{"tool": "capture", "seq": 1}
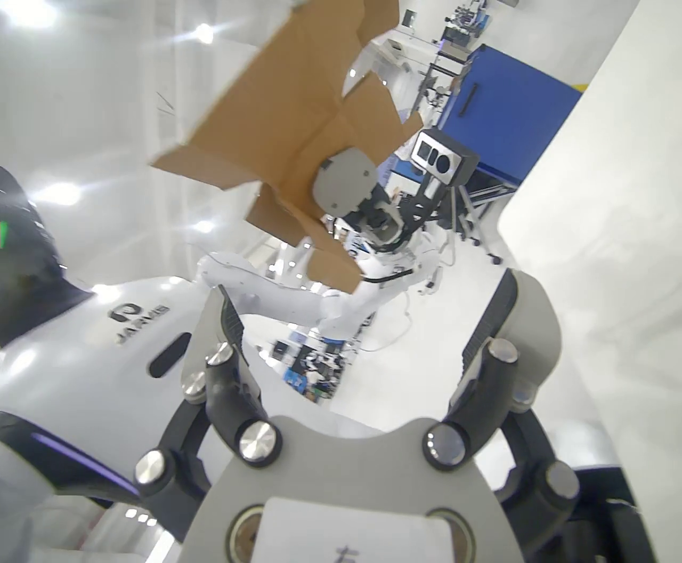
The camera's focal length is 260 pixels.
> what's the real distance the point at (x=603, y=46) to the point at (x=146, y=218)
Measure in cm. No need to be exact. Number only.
563
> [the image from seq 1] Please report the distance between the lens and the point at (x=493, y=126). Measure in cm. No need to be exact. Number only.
106
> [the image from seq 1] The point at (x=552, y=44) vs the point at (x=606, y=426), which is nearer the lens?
point at (x=606, y=426)
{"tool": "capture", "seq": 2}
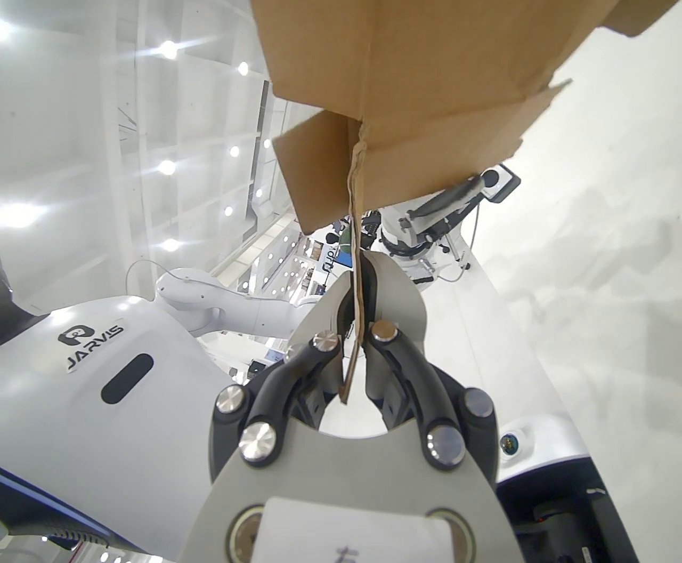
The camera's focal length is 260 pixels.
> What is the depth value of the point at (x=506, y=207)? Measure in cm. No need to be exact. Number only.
48
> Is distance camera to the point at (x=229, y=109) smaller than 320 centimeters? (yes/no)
no
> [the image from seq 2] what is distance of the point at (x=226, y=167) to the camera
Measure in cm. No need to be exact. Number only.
519
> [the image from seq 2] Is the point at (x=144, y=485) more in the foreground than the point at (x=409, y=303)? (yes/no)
no
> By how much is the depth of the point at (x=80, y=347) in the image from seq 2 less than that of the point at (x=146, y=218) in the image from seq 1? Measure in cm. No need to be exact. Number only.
378
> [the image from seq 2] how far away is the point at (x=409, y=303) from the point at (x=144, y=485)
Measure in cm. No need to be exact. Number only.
36
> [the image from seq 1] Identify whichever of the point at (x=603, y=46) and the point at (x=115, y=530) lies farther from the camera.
point at (x=115, y=530)
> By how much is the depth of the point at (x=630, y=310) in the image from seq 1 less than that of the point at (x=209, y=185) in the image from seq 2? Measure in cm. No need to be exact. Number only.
472
